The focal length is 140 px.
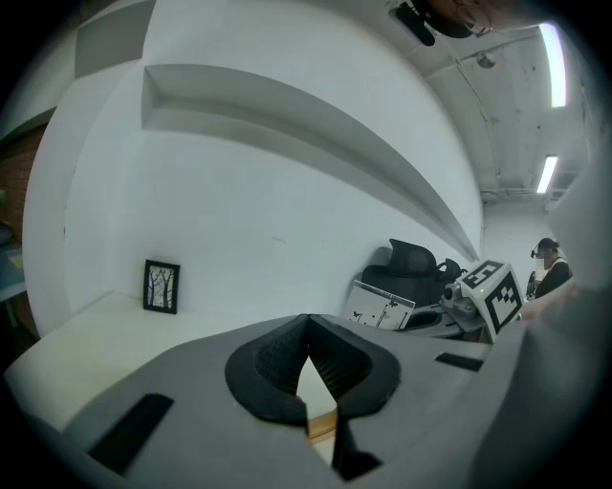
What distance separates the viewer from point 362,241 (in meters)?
0.643

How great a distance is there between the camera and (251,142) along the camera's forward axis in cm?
41.5

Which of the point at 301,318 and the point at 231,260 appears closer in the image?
the point at 301,318

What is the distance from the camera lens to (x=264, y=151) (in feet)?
1.433

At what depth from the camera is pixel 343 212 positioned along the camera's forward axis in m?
0.587

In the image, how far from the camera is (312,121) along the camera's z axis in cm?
43.7

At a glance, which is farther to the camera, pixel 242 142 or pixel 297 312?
pixel 297 312

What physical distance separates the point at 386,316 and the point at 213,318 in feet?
1.670

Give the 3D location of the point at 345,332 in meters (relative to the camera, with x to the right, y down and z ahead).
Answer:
(0.024, 0.056, 0.080)

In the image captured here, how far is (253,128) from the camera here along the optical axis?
41.0 cm

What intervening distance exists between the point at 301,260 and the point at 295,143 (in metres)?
0.439

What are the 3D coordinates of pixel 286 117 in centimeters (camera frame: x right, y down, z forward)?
(-7.8, -46.3, 43.1)

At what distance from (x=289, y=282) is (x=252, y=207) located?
28.8 centimetres

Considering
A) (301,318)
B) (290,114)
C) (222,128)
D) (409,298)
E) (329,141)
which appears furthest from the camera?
(409,298)

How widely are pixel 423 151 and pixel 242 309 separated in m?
1.129

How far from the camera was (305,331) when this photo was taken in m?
0.101

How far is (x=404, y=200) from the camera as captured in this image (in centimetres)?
77.4

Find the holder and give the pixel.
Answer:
[323,419]
